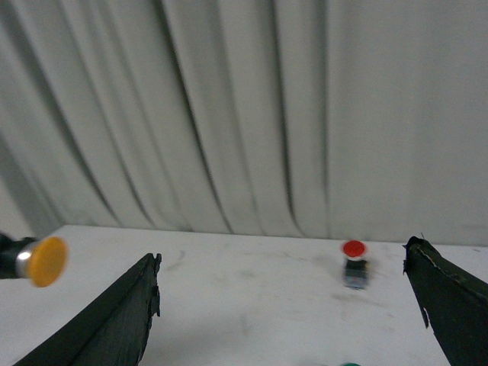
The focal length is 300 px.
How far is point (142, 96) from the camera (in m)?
0.574
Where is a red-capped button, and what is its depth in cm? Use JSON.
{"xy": [353, 248], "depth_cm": 48.4}
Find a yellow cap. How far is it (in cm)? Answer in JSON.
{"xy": [46, 263], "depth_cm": 21.1}
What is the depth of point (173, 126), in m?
0.597
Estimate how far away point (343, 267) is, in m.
0.555
